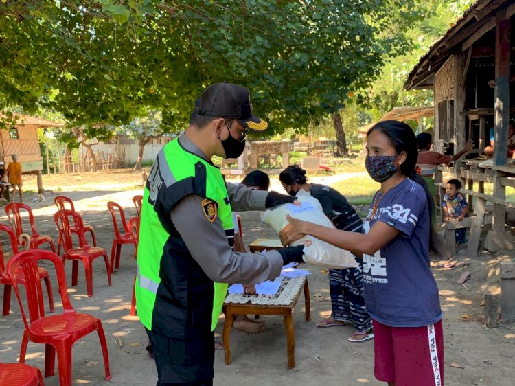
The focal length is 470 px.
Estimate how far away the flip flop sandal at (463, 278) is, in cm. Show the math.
Edges: (468, 271), (460, 284)
True size ≈ 20.2 cm
Apparent size = √((468 - 460)² + (284 - 271)²) = 15 px
Depth = focal length × true size / apparent size = 470 × 20.2 / 15 = 632.9 cm
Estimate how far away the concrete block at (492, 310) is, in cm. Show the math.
Edges: (491, 294), (491, 328)
True size ≈ 33.5 cm
Apparent size = 328 - 294 = 34 px
Depth = focal length × true size / apparent size = 470 × 33.5 / 34 = 463.1 cm
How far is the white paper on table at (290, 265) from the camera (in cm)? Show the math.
Edges: (282, 268), (299, 264)
True size ≈ 17.7 cm
Apparent size = √((299 - 282)² + (268 - 264)²) = 17 px
Depth = focal length × true size / apparent size = 470 × 17.7 / 17 = 489.4 cm
